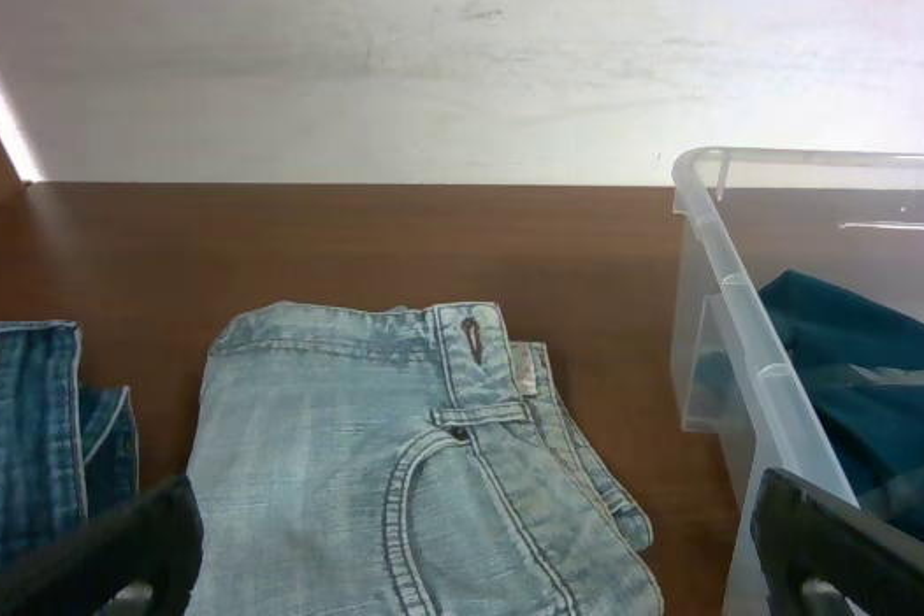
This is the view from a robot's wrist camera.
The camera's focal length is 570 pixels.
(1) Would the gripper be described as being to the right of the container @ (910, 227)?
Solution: no
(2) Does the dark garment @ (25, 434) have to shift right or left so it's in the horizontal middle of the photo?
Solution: right
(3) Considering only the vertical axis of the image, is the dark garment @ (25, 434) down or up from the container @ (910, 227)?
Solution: down
